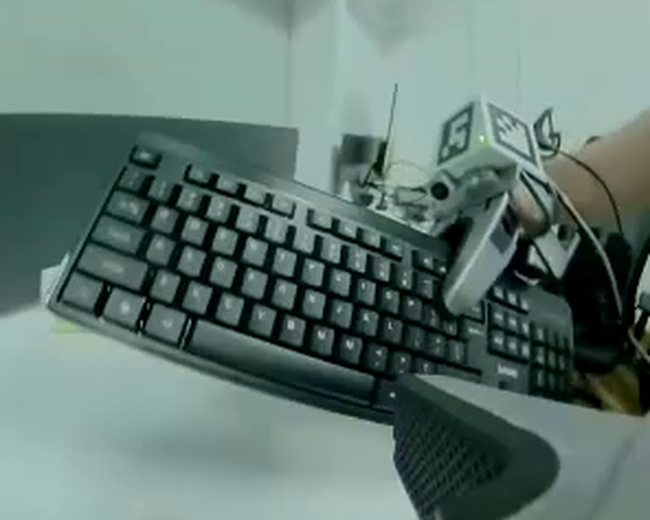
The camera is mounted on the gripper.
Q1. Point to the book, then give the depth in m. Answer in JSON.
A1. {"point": null, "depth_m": null}

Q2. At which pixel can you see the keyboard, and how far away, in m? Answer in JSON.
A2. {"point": [308, 288], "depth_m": 0.206}

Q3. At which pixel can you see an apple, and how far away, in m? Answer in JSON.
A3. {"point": null, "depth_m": null}

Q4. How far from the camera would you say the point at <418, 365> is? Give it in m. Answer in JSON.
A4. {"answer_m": 0.217}

